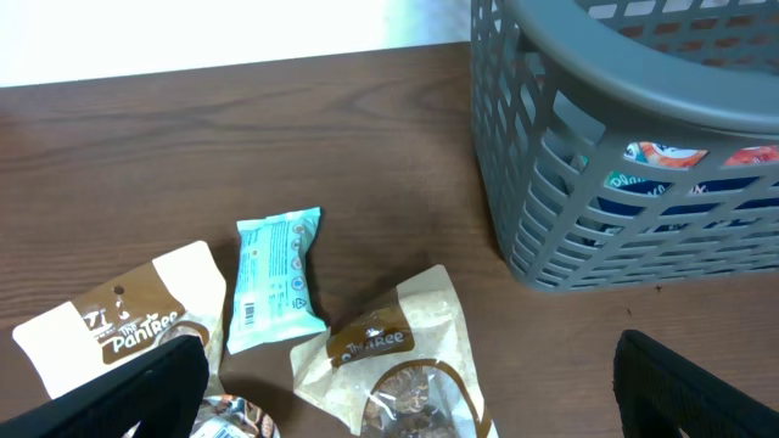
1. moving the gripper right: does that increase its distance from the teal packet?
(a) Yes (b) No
a
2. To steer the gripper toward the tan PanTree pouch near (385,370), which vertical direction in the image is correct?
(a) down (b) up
a
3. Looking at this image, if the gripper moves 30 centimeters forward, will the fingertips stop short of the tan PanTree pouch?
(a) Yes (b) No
b
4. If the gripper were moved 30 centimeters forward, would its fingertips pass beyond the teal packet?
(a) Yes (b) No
a
